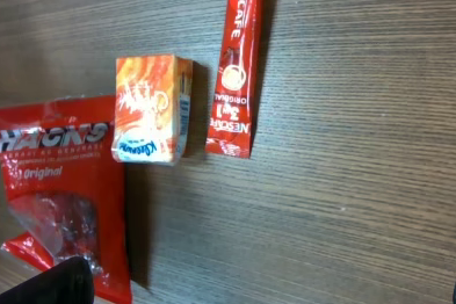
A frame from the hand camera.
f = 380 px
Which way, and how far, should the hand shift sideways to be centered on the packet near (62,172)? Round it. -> left by 16 cm
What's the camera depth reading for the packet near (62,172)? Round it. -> 28 cm
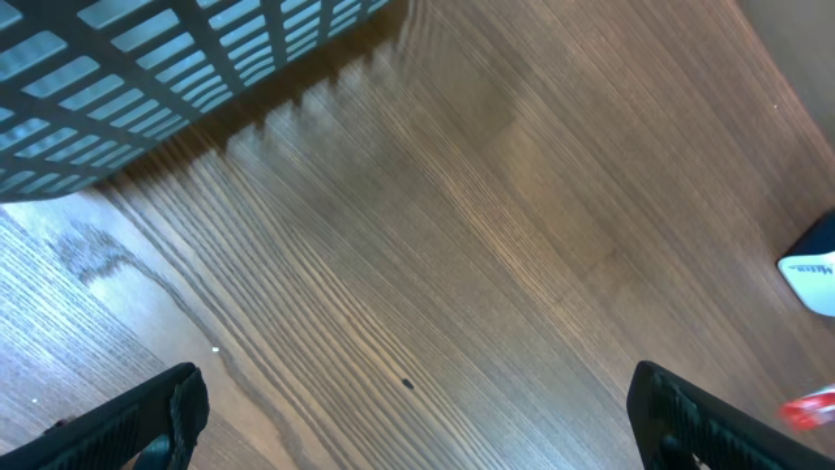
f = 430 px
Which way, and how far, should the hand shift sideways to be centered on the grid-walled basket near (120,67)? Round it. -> left by 13 cm
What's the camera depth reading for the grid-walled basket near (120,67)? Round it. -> 18 cm
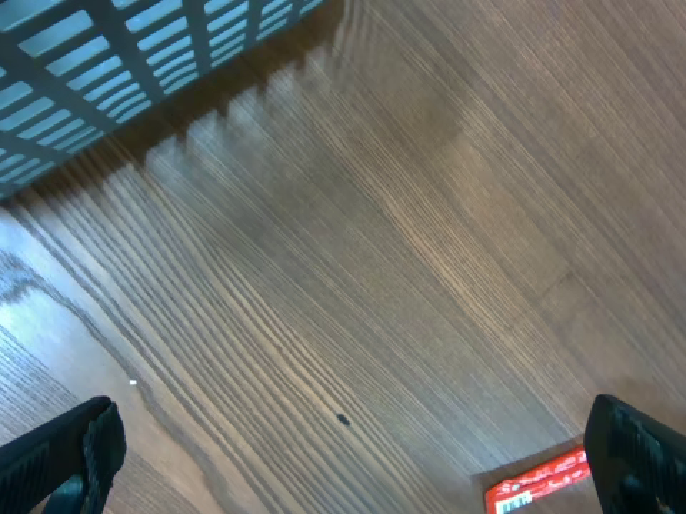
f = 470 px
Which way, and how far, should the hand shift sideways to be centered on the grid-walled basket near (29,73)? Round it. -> left by 13 cm
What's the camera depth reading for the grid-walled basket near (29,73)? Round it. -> 18 cm
